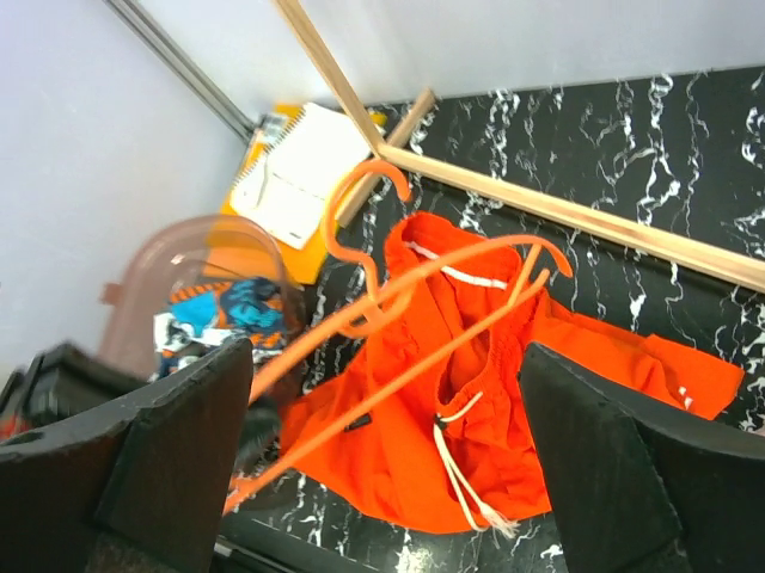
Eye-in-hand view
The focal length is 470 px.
Estimate how far the white drawstring seen at (508, 528) sits to the left or right of the gripper tips. Use cm. Don't use digits.
Twelve centimetres to the right.

The orange cloth seen at (384, 464) within 60 centimetres of the fingers' ends?
Yes.

